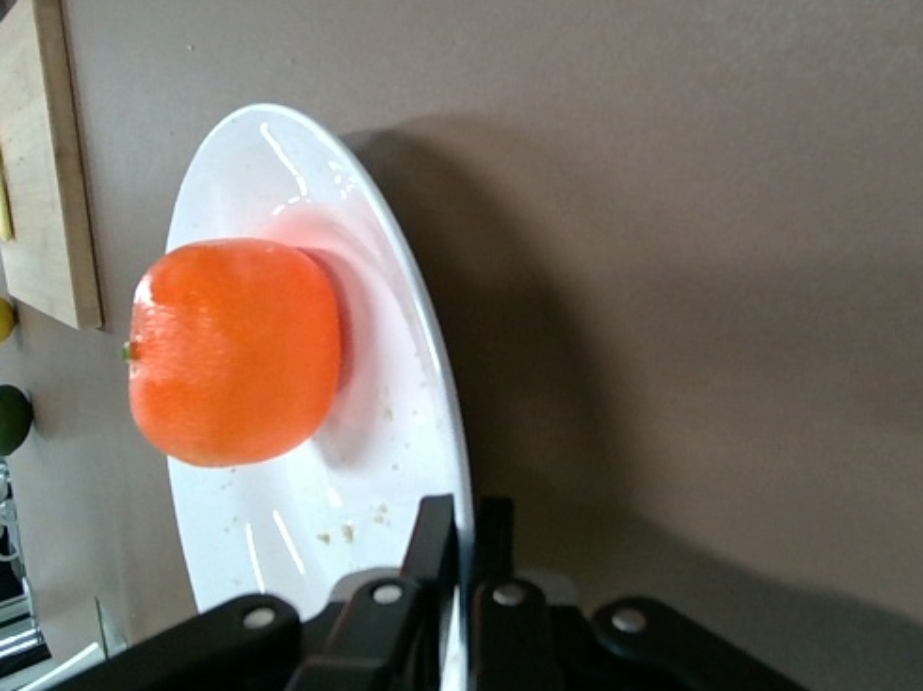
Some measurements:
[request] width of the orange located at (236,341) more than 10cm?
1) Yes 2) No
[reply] 2) No
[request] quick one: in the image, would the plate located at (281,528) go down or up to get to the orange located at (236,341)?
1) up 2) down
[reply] 1) up
